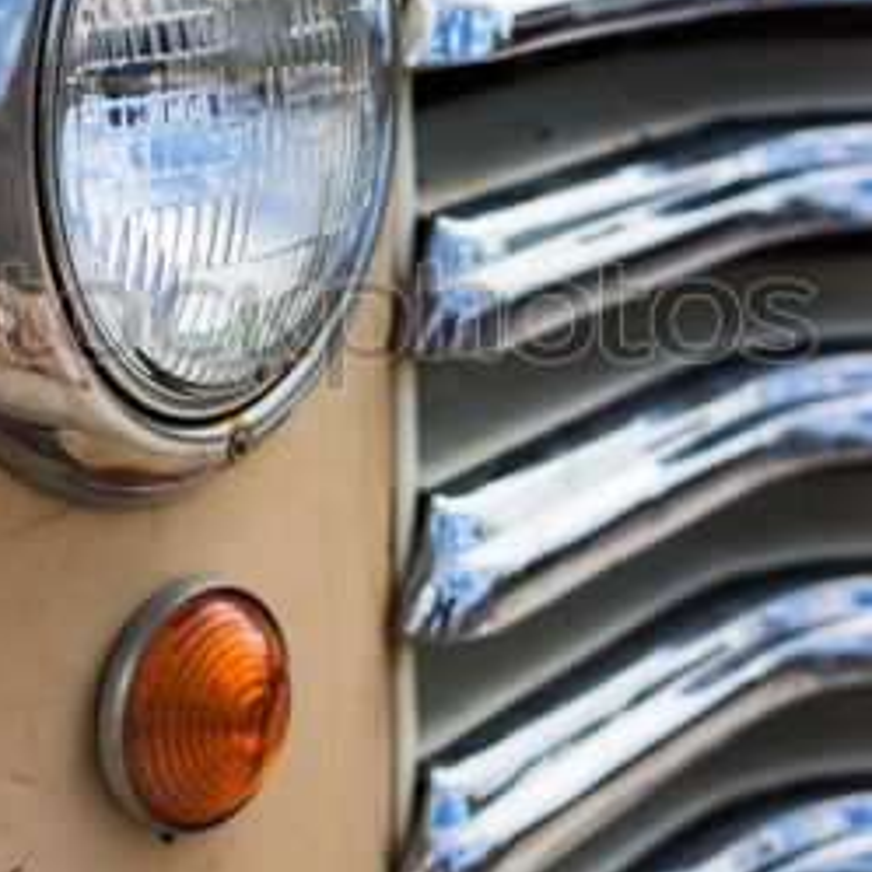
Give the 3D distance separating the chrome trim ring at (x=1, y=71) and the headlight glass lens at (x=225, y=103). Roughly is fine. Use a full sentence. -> A straight line from the chrome trim ring at (x=1, y=71) to the headlight glass lens at (x=225, y=103) would be 7 centimeters long.
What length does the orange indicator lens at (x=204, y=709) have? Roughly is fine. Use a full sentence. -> Measured end to end, the orange indicator lens at (x=204, y=709) is approximately 7 centimeters.
